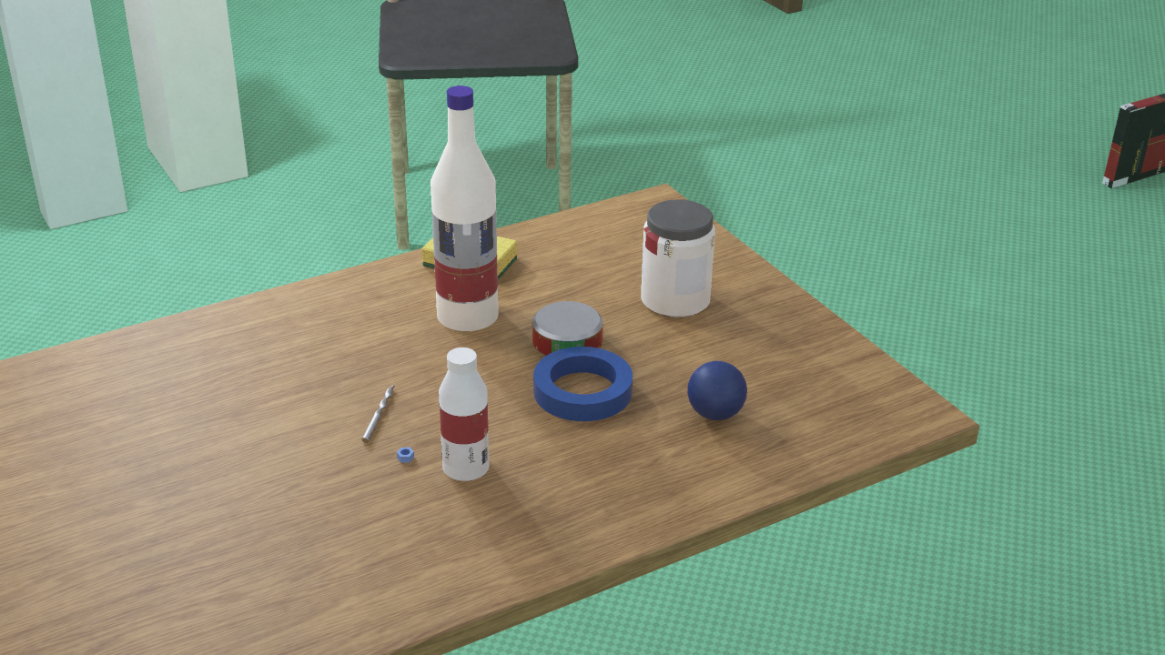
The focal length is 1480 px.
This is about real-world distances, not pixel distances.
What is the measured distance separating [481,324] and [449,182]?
19.6cm

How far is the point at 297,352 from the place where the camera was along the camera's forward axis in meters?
1.76

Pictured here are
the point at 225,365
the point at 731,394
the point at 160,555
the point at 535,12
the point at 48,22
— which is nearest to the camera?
the point at 160,555

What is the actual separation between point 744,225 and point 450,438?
213.7cm

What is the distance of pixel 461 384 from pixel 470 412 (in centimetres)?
3.2

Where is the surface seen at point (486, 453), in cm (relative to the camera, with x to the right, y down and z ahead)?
(-10.2, 13.4, 156.4)

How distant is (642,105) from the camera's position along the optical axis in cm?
412.8

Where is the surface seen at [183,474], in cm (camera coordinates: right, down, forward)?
(-42.4, 15.6, 156.7)

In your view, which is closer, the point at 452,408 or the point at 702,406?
the point at 452,408

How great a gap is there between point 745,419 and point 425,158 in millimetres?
2326

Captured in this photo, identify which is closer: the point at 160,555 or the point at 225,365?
the point at 160,555

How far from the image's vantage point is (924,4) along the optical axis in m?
4.80

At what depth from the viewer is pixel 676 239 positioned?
5.804ft

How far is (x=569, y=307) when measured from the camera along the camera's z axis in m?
1.79

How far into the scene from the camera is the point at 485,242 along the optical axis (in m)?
1.75

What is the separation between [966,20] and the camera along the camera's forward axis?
4.69m

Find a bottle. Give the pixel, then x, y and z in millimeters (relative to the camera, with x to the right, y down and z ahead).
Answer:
(464,224), at (-137, -120, 1719)

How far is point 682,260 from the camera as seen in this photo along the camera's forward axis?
5.843 feet
